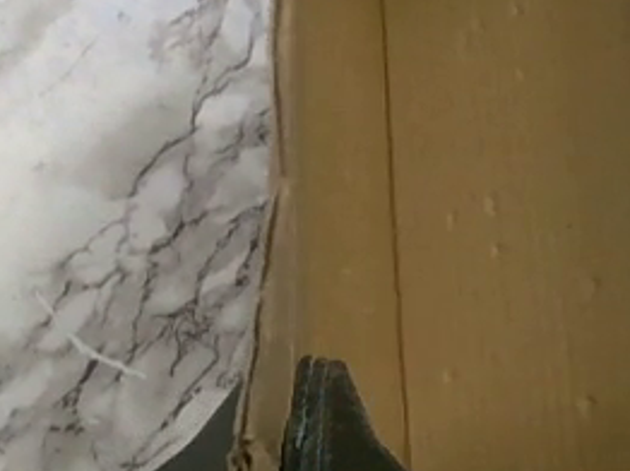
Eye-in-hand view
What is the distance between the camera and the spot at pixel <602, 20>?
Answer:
around 24 cm
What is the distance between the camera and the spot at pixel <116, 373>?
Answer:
around 27 cm
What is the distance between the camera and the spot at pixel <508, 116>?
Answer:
around 25 cm
